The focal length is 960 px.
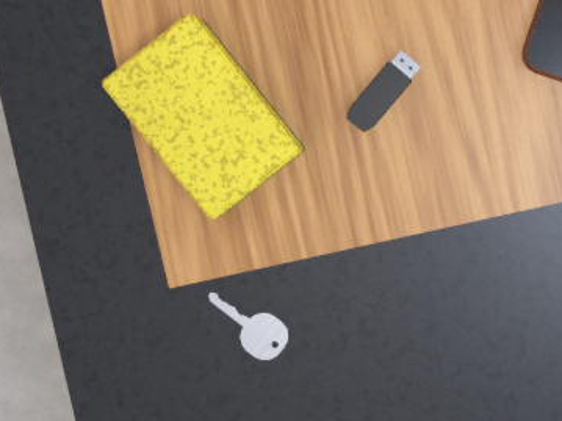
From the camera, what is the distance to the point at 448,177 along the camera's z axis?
1.717ft

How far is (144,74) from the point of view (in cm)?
51.1

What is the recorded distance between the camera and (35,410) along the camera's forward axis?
5.046 feet

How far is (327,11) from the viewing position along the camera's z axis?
0.52m

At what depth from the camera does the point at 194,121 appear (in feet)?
1.67

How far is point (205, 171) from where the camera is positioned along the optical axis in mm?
512

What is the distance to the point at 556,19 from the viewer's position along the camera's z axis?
499 mm

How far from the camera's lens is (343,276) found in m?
0.54

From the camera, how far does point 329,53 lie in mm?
526
